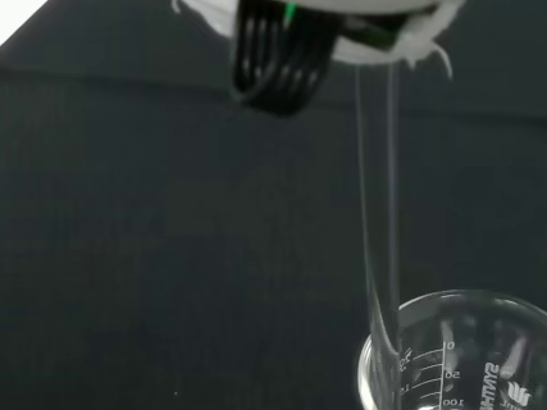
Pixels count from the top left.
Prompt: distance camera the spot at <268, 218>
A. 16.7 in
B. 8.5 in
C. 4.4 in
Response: A. 16.7 in

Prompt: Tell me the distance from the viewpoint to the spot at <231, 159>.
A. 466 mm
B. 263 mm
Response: A. 466 mm

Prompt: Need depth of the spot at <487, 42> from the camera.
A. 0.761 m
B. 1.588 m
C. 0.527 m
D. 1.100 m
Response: C. 0.527 m

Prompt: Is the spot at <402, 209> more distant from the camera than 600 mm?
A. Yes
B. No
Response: B. No

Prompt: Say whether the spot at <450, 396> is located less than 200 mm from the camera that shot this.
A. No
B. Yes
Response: A. No

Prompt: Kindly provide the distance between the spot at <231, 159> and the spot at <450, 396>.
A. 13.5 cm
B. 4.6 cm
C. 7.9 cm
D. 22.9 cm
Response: D. 22.9 cm

